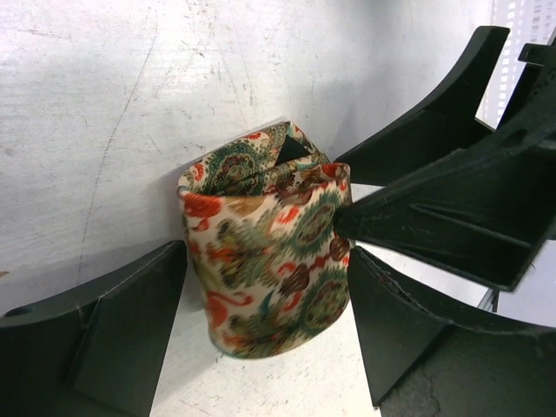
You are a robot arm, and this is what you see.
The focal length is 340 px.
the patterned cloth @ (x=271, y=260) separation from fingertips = 1.5 cm
